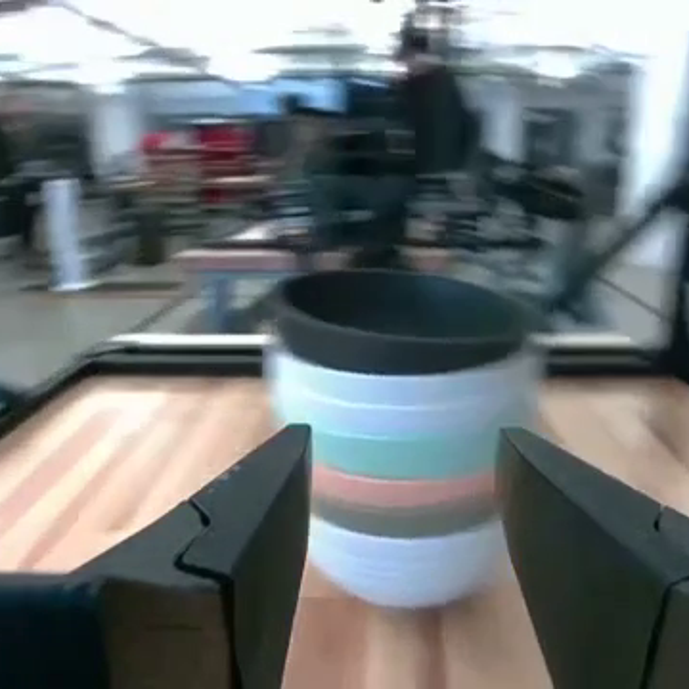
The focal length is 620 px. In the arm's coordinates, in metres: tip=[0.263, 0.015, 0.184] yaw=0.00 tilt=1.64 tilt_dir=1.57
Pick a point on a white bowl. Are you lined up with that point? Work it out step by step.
White bowl: pixel (402, 573)
Where the gripper would land if lowered vertically: below the picture
Offset right in the picture ≈ 0.011 m
Offset up in the picture ≈ 0.181 m
Picture right, in the arm's axes = (cos(yaw), sin(yaw)) = (cos(0.00), sin(0.00)) = (1.000, 0.000)
Picture up, in the arm's axes = (-sin(yaw), cos(yaw)) = (0.000, 1.000)
Move = offset right · picture right + offset up · picture up = 0.011 · (1.000, 0.000) + 0.181 · (0.000, 1.000) = (0.011, 0.181) m
Goal = tip + move = (0.263, 0.015) + (0.011, 0.181) = (0.274, 0.196) m
Distance to move = √(0.011² + 0.181²) = 0.181 m
Lined up (within 0.02 m)? 0.181 ≥ 0.02, so no
